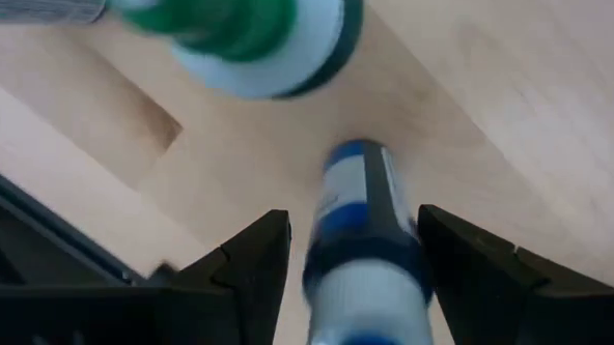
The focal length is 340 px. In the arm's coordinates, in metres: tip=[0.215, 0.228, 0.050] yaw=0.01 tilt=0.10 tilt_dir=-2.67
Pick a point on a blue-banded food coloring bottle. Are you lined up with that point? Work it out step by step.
Blue-banded food coloring bottle: pixel (360, 221)
Going straight down, the gripper lands at: (356, 215)
Error right in the image ≈ 0.001 m
Error up in the image ≈ 0.009 m
Image right, in the arm's axes = (cos(yaw), sin(yaw)) = (cos(0.01), sin(0.01)) = (1.000, 0.010)
Image up, in the arm's axes = (-sin(yaw), cos(yaw)) = (-0.010, 1.000)
Move = error right × image right + error up × image up = 0.001 × (1.000, 0.010) + 0.009 × (-0.010, 1.000) = (0.001, 0.009) m
New position = tip + move = (0.215, 0.228) + (0.001, 0.009) = (0.216, 0.237) m
Distance to move = √(0.001² + 0.009²) = 0.009 m
Lined up (within 0.02 m)? 0.009 < 0.02, so yes
